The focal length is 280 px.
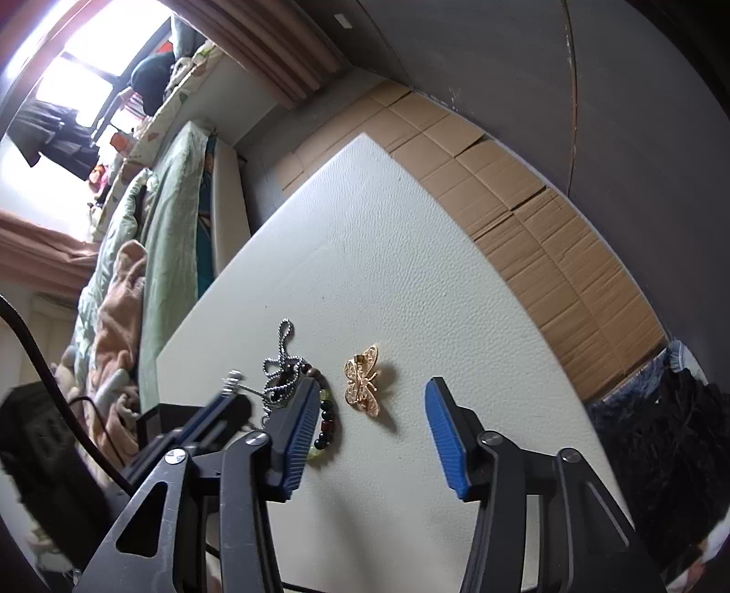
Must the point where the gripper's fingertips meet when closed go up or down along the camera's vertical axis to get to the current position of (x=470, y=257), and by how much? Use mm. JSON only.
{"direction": "up", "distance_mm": 68}

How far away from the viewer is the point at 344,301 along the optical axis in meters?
0.190

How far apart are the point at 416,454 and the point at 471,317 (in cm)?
8.1

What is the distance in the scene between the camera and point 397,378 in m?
0.158

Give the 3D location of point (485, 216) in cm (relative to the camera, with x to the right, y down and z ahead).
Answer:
(27.5, -23.1, 60.1)

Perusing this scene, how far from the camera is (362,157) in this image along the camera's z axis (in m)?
0.214

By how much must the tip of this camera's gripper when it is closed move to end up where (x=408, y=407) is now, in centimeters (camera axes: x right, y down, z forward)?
(2.1, 1.5, 2.1)

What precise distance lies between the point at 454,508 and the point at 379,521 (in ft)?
0.162

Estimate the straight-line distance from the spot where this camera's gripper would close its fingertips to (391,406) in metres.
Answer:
0.034

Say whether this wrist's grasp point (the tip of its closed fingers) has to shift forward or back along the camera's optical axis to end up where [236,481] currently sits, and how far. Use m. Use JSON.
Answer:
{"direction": "back", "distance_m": 0.072}

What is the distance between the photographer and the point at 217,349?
0.857ft

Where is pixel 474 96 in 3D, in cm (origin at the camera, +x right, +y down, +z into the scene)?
(27.7, -57.4, 53.9)

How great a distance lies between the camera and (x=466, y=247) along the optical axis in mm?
151

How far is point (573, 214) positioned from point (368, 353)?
62.0cm

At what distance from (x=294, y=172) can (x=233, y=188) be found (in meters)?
0.268

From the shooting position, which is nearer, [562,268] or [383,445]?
[383,445]

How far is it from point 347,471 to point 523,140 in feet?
2.418

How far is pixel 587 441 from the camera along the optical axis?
0.094 m

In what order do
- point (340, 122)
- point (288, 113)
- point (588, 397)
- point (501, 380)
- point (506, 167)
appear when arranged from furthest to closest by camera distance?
point (288, 113) → point (340, 122) → point (506, 167) → point (588, 397) → point (501, 380)

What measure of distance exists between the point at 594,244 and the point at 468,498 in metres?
0.636

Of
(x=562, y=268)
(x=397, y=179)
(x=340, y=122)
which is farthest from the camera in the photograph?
(x=340, y=122)

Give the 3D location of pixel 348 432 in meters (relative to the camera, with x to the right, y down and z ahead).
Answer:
(-0.013, 0.074, 0.166)

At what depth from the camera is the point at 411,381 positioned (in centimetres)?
15.3

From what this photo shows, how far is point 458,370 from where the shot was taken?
0.140 metres

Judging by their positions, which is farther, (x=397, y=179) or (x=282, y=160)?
(x=282, y=160)

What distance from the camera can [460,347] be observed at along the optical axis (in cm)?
14.3

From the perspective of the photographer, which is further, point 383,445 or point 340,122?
point 340,122
